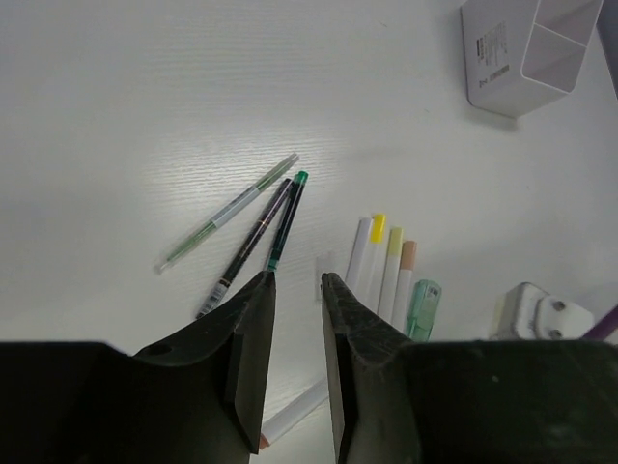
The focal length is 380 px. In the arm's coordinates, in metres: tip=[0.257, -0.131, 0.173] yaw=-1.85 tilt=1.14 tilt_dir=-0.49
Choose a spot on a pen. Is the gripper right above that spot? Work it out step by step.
Pen: at (277, 200)
Going straight down, the gripper lands at: (217, 298)
Error right in the picture ≈ 0.047 m
Error up in the picture ≈ 0.084 m
Picture right, in the arm's axes = (cos(yaw), sin(yaw)) = (cos(-1.85), sin(-1.85)) = (-0.276, -0.961)
Picture up, in the arm's axes = (-sin(yaw), cos(yaw)) = (0.961, -0.276)
Move = error right × picture right + error up × picture up = 0.047 × (-0.276, -0.961) + 0.084 × (0.961, -0.276) = (0.068, -0.068) m
New position = tip + move = (0.257, -0.131) + (0.068, -0.068) = (0.325, -0.199) m
Distance to move = √(0.068² + (-0.068)²) = 0.096 m
Lined up (within 0.02 m)? 0.096 ≥ 0.02, so no
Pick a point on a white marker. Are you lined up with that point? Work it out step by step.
White marker: at (408, 255)
Going straight down, the gripper lands at: (217, 298)
Error right in the picture ≈ 0.188 m
Error up in the picture ≈ 0.045 m
Picture right, in the arm's axes = (cos(yaw), sin(yaw)) = (cos(-1.85), sin(-1.85)) = (-0.276, -0.961)
Picture up, in the arm's axes = (-sin(yaw), cos(yaw)) = (0.961, -0.276)
Move = error right × picture right + error up × picture up = 0.188 × (-0.276, -0.961) + 0.045 × (0.961, -0.276) = (-0.009, -0.193) m
New position = tip + move = (0.257, -0.131) + (-0.009, -0.193) = (0.248, -0.324) m
Distance to move = √((-0.009)² + (-0.193)²) = 0.193 m
Lined up (within 0.02 m)? 0.193 ≥ 0.02, so no
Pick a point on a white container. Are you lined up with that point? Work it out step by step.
White container: at (526, 45)
Going straight down, the gripper lands at: (217, 298)
Error right in the picture ≈ 0.290 m
Error up in the picture ≈ 0.258 m
Picture right, in the arm's axes = (cos(yaw), sin(yaw)) = (cos(-1.85), sin(-1.85)) = (-0.276, -0.961)
Picture up, in the arm's axes = (-sin(yaw), cos(yaw)) = (0.961, -0.276)
Move = error right × picture right + error up × picture up = 0.290 × (-0.276, -0.961) + 0.258 × (0.961, -0.276) = (0.168, -0.350) m
New position = tip + move = (0.257, -0.131) + (0.168, -0.350) = (0.425, -0.481) m
Distance to move = √(0.168² + (-0.350)²) = 0.388 m
Lined up (within 0.02 m)? 0.388 ≥ 0.02, so no
